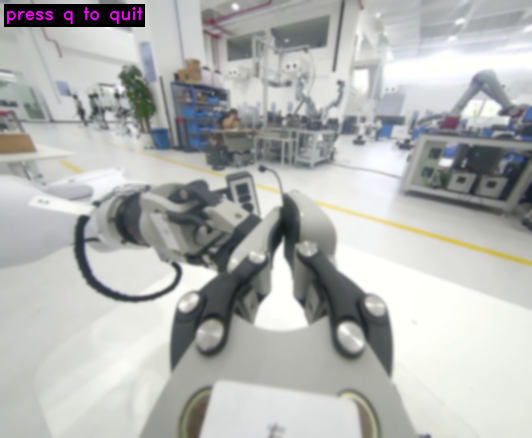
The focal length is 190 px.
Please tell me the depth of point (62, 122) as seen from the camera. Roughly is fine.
That's 5.6m.
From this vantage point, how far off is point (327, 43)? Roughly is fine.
Looks like 5.5m.
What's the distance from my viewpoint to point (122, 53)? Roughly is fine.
Roughly 5.8m from the viewpoint.
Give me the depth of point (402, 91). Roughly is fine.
6.1m or so.
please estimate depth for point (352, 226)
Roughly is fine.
Close to 2.0m.
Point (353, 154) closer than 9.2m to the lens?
yes
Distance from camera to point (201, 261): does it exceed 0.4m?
no
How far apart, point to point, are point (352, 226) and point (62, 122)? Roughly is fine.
About 8.7m, straight-line.
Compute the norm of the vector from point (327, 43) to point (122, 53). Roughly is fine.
It's about 6.4m.
